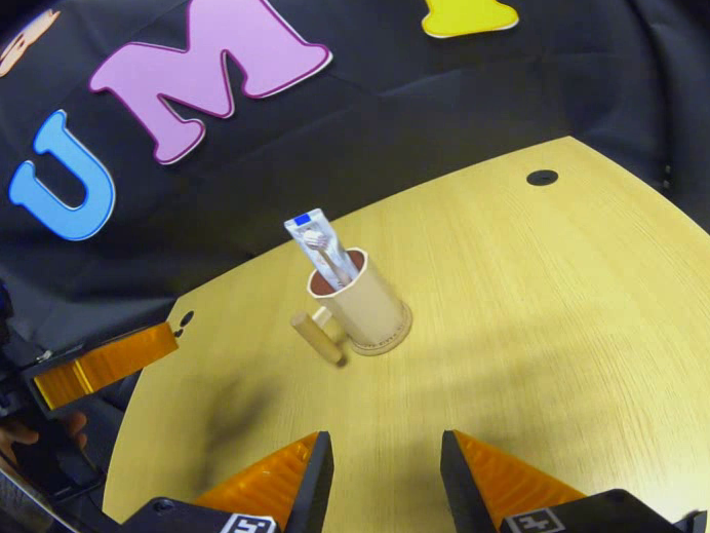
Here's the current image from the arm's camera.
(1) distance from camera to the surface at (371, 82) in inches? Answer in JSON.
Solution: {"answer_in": 18}
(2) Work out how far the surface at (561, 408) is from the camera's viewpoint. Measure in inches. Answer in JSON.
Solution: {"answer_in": 8}
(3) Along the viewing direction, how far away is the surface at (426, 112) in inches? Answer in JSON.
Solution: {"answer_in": 20}
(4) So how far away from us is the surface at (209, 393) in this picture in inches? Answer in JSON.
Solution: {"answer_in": 19}
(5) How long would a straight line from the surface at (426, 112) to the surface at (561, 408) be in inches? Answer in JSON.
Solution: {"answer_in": 21}
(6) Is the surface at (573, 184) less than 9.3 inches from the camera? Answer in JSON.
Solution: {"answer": false}
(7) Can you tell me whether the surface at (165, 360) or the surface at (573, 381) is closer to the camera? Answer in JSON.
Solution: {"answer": "surface at (573, 381)"}
